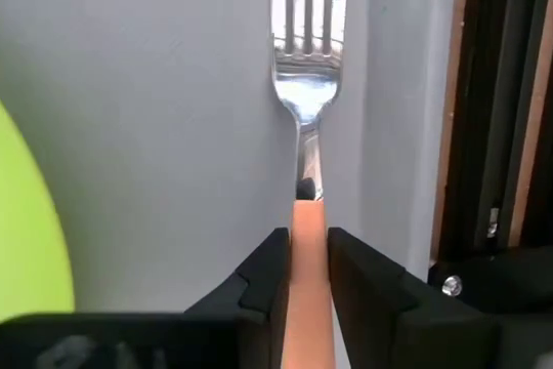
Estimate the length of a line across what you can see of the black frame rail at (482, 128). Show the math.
Physical size: about 3.0 cm
Opposite edges: (454, 125), (524, 133)
Size in the image = sqrt((524 - 454)^2 + (133 - 125)^2) = 70 px
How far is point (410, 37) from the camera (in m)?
0.11
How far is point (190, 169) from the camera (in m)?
0.12
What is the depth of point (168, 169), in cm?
11.5
